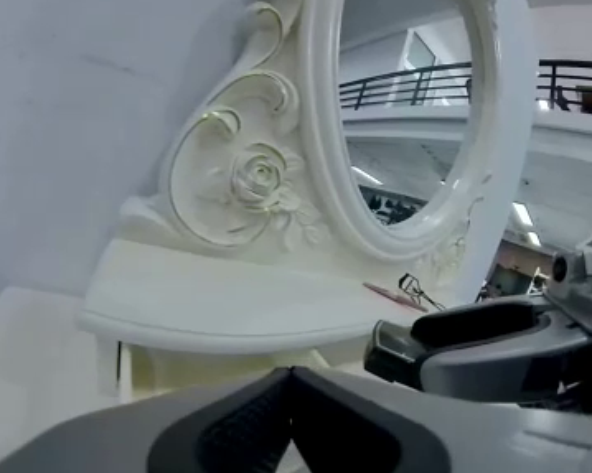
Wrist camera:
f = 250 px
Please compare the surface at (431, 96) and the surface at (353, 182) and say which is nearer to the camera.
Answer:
Of the surface at (431, 96) and the surface at (353, 182), the one in front from the camera's view is the surface at (353, 182).
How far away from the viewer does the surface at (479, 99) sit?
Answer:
The surface at (479, 99) lies at roughly 0.480 m from the camera.
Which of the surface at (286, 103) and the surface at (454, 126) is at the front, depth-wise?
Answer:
Of the surface at (286, 103) and the surface at (454, 126), the shallower in depth is the surface at (286, 103).
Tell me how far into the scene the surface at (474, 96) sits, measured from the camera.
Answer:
The depth of the surface at (474, 96) is 0.485 m.
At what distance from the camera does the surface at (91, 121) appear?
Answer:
In this image, the depth of the surface at (91, 121) is roughly 0.192 m.
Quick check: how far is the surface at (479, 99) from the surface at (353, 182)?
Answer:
The segment joining the surface at (479, 99) and the surface at (353, 182) has a length of 0.480 m.
